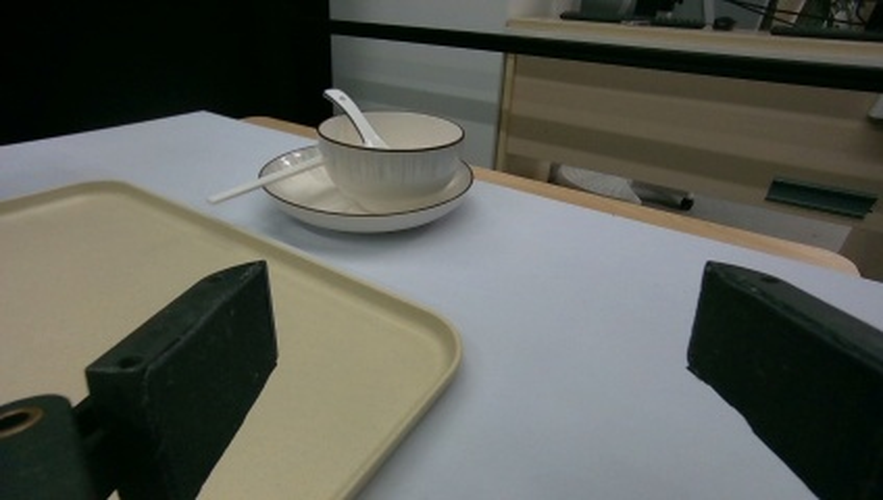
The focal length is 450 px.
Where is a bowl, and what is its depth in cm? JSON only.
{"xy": [390, 178], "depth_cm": 32.3}
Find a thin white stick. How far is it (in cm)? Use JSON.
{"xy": [303, 167], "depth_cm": 38.3}
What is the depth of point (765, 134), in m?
1.121
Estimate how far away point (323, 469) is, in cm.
17.5
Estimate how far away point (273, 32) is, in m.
1.504
